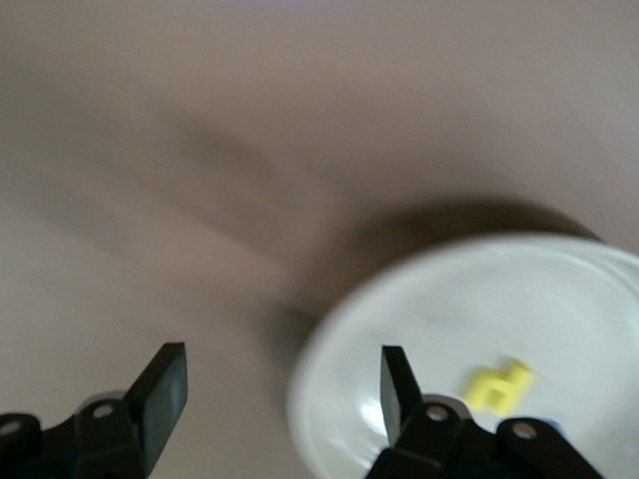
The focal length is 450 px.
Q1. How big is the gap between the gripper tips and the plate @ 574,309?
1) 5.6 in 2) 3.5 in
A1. 1

